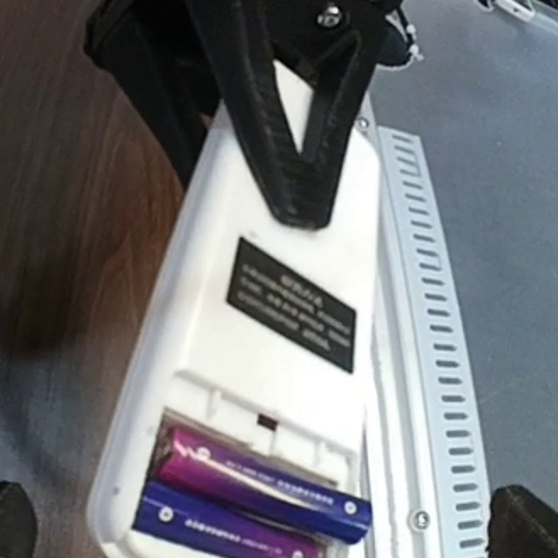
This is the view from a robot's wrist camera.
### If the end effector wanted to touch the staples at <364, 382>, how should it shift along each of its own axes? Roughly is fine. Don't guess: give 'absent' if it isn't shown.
absent

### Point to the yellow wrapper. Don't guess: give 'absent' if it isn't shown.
absent

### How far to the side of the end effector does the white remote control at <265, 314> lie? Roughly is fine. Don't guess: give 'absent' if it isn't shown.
From here, 1mm to the right.

